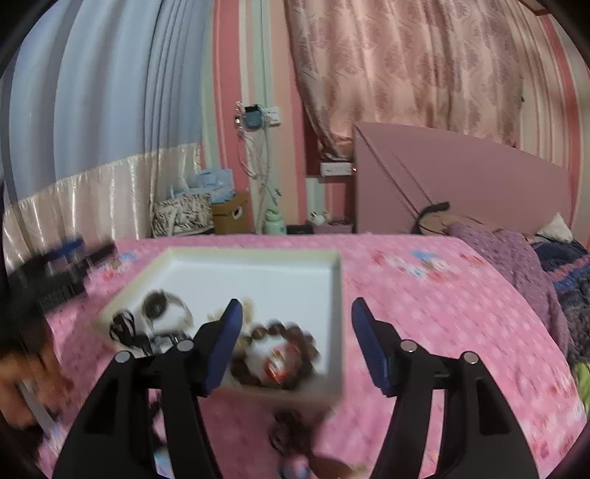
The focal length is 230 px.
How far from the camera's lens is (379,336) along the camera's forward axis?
0.265 feet

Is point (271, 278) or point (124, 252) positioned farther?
point (124, 252)

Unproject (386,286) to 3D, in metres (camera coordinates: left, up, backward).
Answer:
(-0.130, -0.064, -0.302)

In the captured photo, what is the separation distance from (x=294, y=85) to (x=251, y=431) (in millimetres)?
1170

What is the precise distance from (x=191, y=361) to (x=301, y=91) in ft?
3.598

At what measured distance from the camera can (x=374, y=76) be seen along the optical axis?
0.817 m

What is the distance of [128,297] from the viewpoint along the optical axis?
0.940 feet

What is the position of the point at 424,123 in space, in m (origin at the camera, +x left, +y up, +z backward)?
(-0.649, 0.590, -0.893)

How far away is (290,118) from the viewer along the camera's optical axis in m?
0.968

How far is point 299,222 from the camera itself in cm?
118.9

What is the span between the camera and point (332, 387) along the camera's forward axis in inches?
7.23

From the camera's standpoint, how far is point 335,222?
1.132 meters

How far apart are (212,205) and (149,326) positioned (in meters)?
0.712

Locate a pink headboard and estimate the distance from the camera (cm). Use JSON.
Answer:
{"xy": [461, 177], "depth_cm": 88.3}

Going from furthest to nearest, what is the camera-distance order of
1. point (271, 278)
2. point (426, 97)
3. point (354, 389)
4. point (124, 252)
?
point (426, 97) > point (124, 252) > point (271, 278) > point (354, 389)

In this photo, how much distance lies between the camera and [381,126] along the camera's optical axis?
883 millimetres

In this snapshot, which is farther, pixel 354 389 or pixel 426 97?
pixel 426 97

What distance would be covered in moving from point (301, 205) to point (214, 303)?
90.2 cm

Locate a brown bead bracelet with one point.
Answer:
(280, 343)
